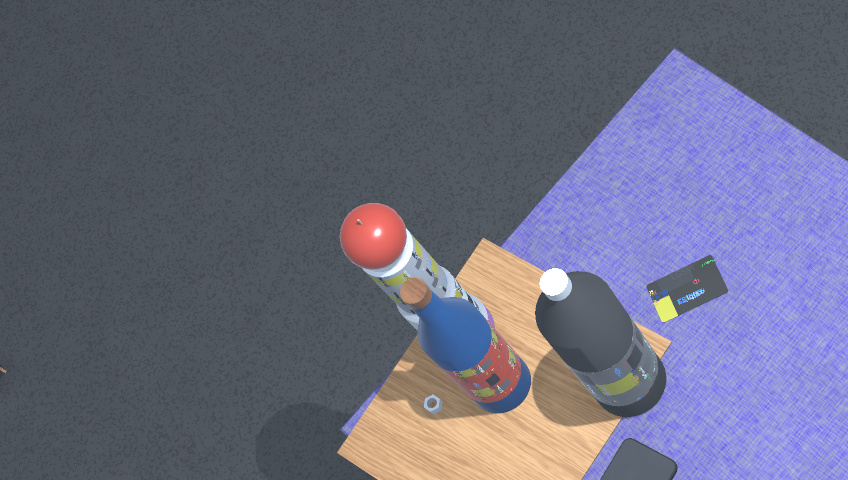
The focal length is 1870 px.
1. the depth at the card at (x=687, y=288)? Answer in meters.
Around 2.21 m.
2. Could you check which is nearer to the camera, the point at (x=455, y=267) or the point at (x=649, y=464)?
The point at (x=649, y=464).
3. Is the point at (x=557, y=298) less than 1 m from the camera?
No.
